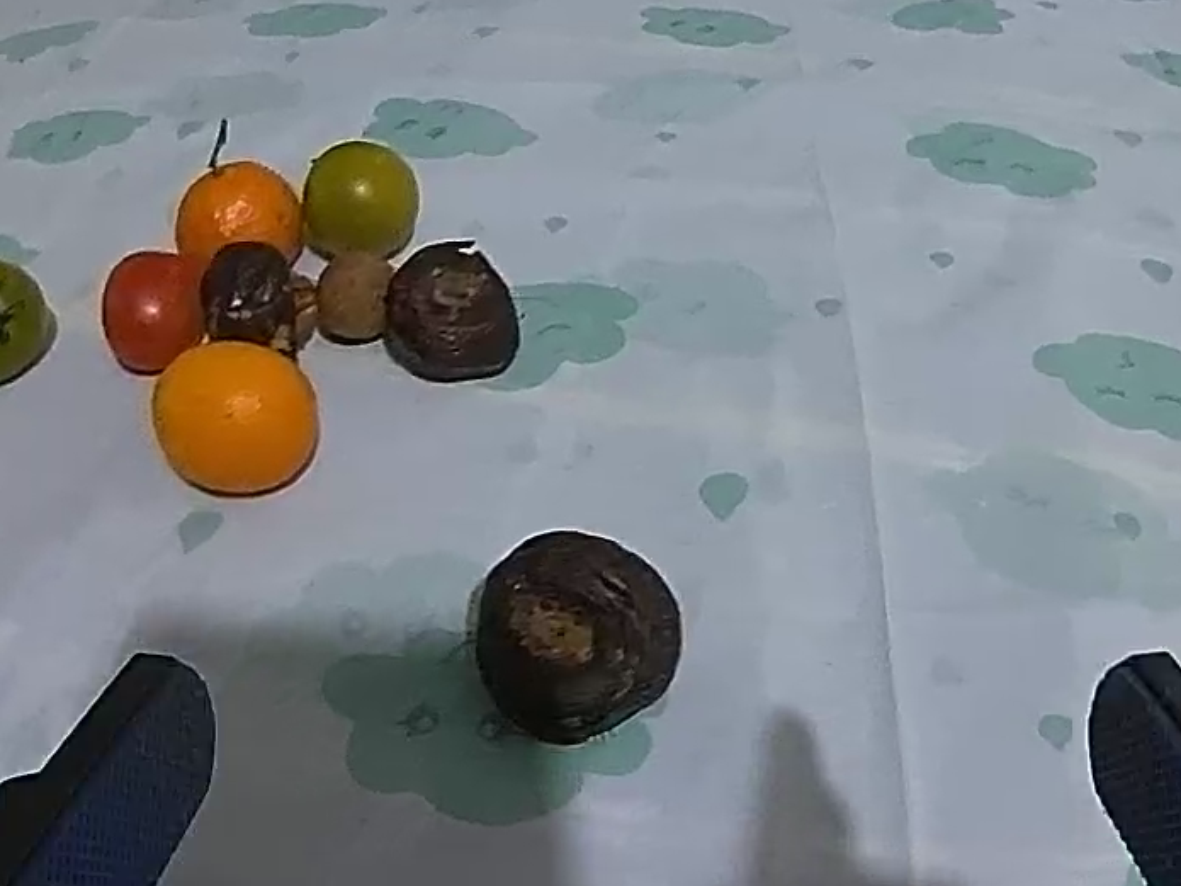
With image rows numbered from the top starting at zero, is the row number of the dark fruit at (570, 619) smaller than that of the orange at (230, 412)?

no

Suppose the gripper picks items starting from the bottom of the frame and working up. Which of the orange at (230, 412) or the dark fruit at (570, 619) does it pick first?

the dark fruit

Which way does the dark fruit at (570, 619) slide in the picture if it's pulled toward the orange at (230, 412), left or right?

left

